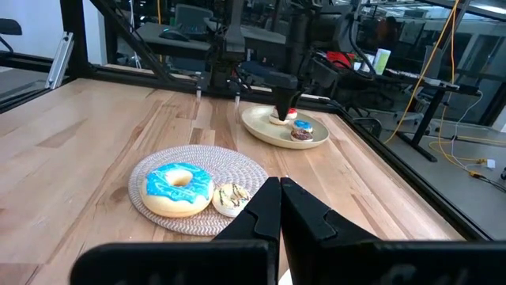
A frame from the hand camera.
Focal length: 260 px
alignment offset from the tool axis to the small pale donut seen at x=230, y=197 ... Left: 43 mm, then down: 117 mm.
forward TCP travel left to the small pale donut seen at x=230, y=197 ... 175 mm.
